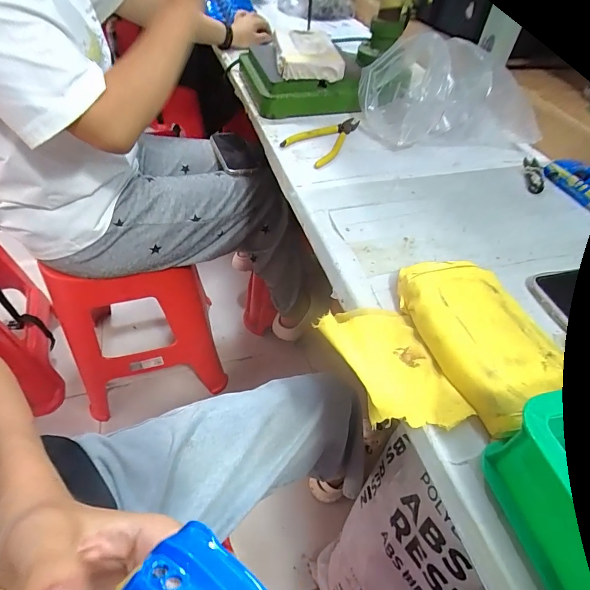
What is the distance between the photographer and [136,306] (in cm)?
123.4

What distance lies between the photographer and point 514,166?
1.962ft

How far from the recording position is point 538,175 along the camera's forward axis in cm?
55.9

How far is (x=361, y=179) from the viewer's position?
531mm

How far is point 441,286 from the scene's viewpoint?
352 mm

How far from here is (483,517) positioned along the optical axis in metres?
0.26

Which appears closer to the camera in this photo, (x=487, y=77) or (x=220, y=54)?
(x=487, y=77)

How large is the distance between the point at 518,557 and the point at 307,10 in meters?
1.39

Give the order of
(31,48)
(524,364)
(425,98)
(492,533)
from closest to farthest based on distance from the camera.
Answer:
1. (492,533)
2. (524,364)
3. (31,48)
4. (425,98)

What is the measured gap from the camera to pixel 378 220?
470mm

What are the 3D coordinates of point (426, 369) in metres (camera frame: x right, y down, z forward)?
(0.112, 0.063, 0.323)

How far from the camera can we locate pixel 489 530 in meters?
0.25

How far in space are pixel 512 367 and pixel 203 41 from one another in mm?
943

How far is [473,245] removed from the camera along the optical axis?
45.1 cm

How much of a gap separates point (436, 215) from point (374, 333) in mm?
230

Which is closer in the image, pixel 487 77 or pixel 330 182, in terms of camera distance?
pixel 330 182

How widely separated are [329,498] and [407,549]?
0.35 metres

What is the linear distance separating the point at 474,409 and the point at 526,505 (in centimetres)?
6.7

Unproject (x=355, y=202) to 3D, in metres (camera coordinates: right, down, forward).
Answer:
(0.079, -0.120, 0.490)

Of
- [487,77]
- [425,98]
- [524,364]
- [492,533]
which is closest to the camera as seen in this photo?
[492,533]

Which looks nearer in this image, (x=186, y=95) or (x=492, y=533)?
(x=492, y=533)

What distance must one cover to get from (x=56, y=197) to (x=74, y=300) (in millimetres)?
258

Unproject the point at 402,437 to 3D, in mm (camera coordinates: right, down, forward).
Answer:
(185, 245, 648)
